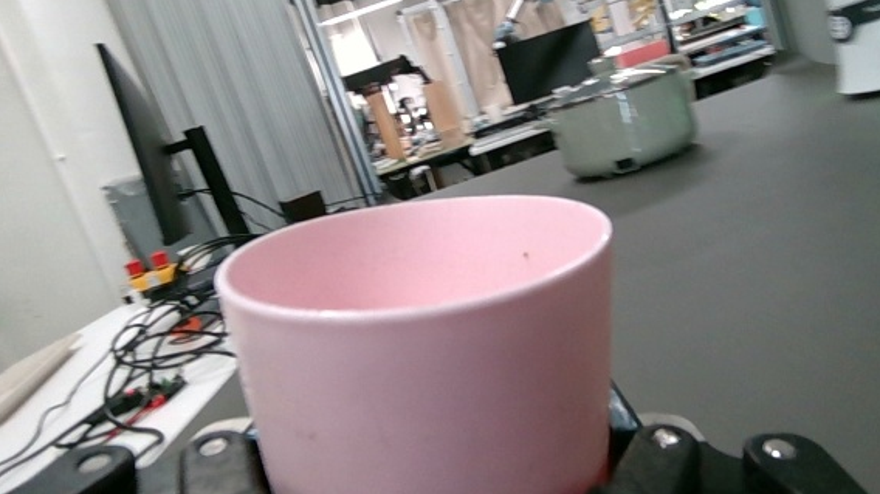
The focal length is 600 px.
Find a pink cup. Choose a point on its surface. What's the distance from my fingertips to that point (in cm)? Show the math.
Where the fingertips would meet: pixel (460, 405), depth ≈ 16.4 cm
Pink cup: pixel (422, 343), depth ≈ 7.8 cm
Ahead = object depth − fingertip depth = 7.8 − 16.4 = -8.6 cm
Right of the fingertips ≈ 0.0 cm
Down from the fingertips ≈ -4.1 cm
Straight-line distance = √(ahead² + right² + down²) = √((-8.6)² + 0.0² + (-4.1)²) = 9.5 cm
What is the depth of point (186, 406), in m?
0.630
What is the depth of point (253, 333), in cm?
8.5
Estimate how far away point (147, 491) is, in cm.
10.2
